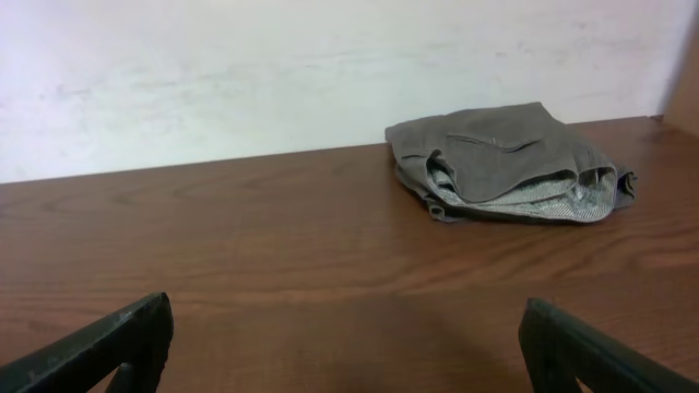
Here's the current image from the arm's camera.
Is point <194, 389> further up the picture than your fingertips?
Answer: no
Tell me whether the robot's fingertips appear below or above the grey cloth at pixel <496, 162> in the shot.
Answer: below
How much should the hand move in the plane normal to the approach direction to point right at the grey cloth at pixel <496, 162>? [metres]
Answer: 0.183 right / 0.073 down
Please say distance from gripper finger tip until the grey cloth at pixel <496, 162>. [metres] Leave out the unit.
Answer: 0.397
